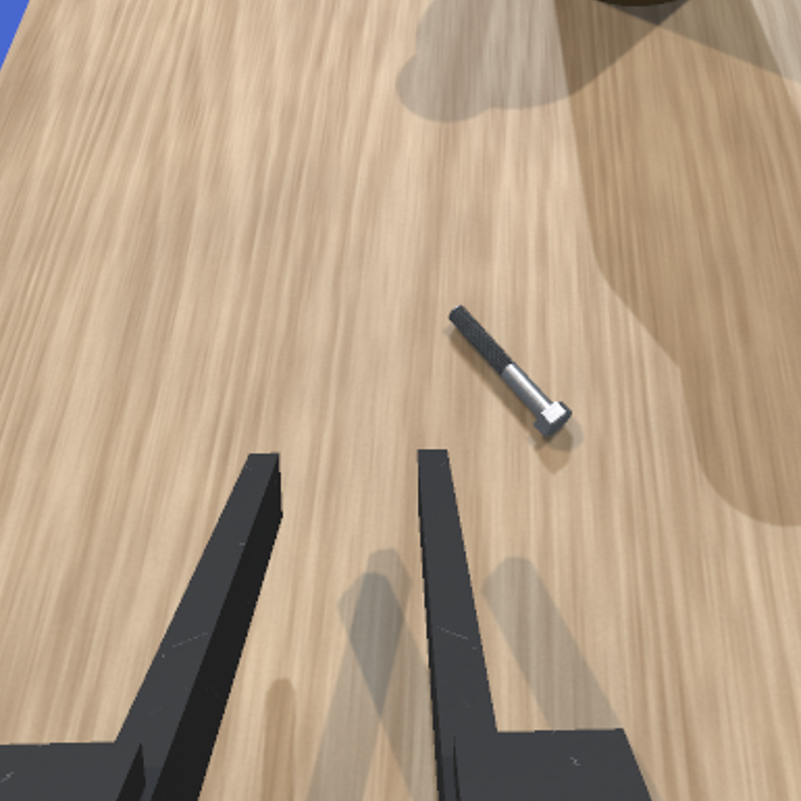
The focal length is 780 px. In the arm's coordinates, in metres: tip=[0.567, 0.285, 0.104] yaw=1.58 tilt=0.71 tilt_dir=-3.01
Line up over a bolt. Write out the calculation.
Bolt: pixel (512, 373)
Going straight down, the gripper lands at: (368, 511)
Offset right in the picture: about 0.035 m
Offset up in the picture: about 0.030 m
Picture right, in the arm's axes = (cos(yaw), sin(yaw)) = (cos(1.58), sin(1.58)) = (-0.009, 1.000)
Picture up, in the arm's axes = (-sin(yaw), cos(yaw)) = (-1.000, -0.009)
Move = offset right * picture right + offset up * picture up = 0.035 * (-0.009, 1.000) + 0.030 * (-1.000, -0.009) = (-0.030, 0.035) m
New position = tip + move = (0.567, 0.285) + (-0.030, 0.035) = (0.537, 0.320) m
Distance to move = sqrt((-0.030)^2 + 0.035^2) = 0.046 m
Lined up to begin with (within 0.02 m)? 0.046 >= 0.02, so no
